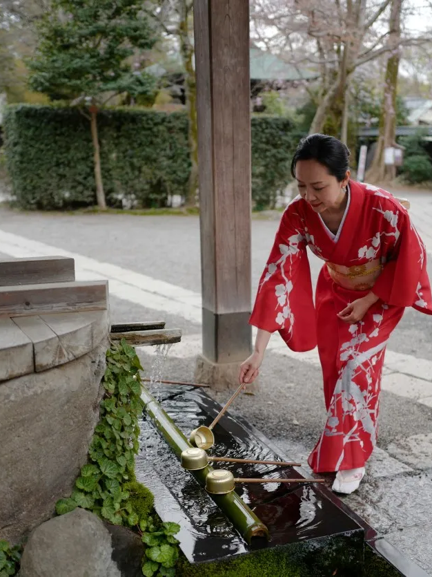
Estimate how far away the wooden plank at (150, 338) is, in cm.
272.3
